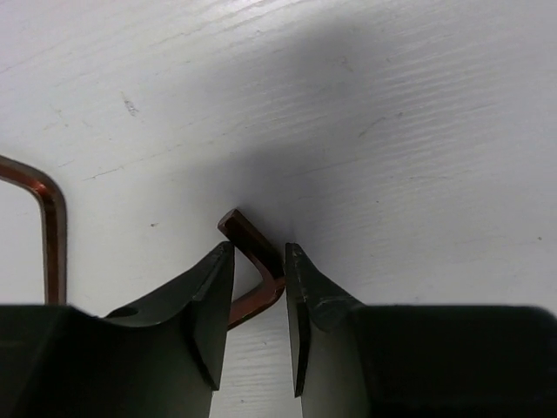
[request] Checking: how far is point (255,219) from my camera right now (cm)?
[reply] 14.4 cm
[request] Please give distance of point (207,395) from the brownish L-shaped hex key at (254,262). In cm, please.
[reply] 6.7 cm
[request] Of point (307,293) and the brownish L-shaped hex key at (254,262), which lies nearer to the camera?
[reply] point (307,293)
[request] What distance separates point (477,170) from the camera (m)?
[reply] 0.123 m
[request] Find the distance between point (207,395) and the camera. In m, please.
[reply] 0.088 m
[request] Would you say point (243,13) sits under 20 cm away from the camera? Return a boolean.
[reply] true
